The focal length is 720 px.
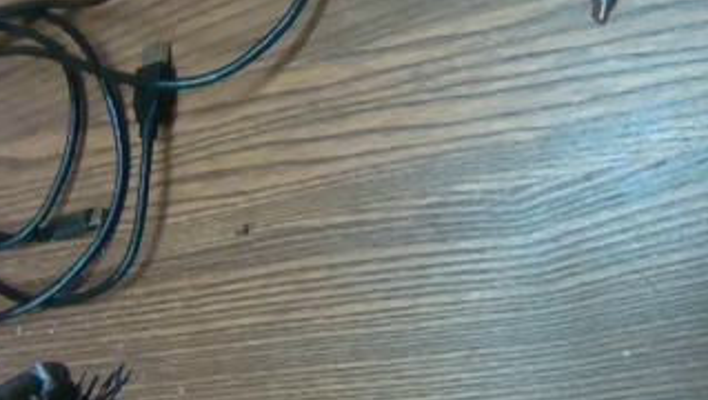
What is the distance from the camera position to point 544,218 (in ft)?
0.905

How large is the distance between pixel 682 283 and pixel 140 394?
0.799ft

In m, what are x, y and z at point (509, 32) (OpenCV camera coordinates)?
(0.064, -0.068, 0.284)

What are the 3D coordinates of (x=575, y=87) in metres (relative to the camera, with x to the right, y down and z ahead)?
(0.088, -0.044, 0.272)

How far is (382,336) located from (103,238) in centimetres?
14.2

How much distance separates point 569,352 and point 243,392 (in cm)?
14.4

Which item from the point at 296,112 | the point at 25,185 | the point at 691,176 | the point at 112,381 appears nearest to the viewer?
the point at 691,176

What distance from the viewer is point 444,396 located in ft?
0.954

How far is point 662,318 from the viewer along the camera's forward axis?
0.840 ft

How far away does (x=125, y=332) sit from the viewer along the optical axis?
35.7 cm

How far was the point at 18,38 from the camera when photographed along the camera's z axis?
39.4 centimetres

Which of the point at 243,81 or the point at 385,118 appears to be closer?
the point at 385,118

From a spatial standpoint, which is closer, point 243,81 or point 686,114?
point 686,114

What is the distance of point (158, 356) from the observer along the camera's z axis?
0.349 meters

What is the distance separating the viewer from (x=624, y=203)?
26.3 centimetres

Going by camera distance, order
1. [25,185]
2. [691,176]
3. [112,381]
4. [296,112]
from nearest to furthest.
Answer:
[691,176] < [296,112] < [112,381] < [25,185]

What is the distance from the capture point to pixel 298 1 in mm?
315

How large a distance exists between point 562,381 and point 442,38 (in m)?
0.145

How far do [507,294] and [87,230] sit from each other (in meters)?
0.206

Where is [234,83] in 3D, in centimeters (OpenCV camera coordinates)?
(-5.3, -5.4, 33.8)

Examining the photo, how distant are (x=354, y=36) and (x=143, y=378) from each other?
0.183 m

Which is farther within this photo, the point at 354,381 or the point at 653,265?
the point at 354,381

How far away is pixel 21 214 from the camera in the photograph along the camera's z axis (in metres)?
0.387
